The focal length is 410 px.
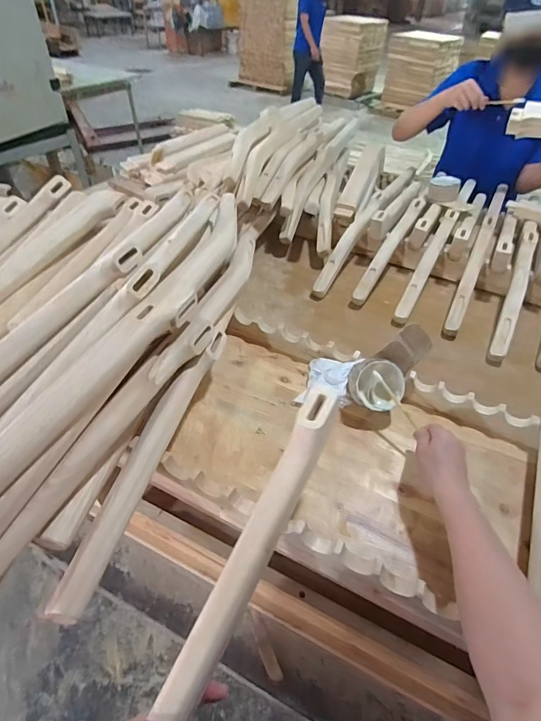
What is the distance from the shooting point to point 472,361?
2.643 ft

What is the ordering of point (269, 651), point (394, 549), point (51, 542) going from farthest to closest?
point (269, 651), point (394, 549), point (51, 542)

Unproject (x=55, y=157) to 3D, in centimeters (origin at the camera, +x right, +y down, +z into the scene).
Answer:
(-106.0, -100.2, 211.6)

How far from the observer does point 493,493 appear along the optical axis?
566mm

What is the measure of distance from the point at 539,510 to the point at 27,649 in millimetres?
1421

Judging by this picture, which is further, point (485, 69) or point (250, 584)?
point (485, 69)

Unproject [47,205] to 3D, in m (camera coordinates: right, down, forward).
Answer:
(-0.461, -0.320, 0.882)

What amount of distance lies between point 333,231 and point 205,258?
0.516 m

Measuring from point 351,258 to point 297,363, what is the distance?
1.547 feet

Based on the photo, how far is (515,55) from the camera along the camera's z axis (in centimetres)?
113.9

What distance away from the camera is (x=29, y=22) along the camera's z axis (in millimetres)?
1561

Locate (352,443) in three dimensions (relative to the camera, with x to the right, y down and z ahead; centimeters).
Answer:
(12.6, 12.8, 62.0)

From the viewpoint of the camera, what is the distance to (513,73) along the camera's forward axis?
3.842ft

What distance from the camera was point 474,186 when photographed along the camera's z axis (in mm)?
1289

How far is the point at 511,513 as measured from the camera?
53.6 centimetres

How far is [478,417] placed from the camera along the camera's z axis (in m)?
0.638

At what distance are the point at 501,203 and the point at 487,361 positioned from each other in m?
0.643

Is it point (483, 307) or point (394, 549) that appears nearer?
point (394, 549)

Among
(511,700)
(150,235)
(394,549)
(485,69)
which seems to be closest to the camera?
(511,700)

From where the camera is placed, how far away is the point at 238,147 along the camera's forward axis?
40.85 inches

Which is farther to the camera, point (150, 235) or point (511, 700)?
point (150, 235)

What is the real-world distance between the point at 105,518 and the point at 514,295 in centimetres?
85.5

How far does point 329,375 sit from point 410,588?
0.343 metres
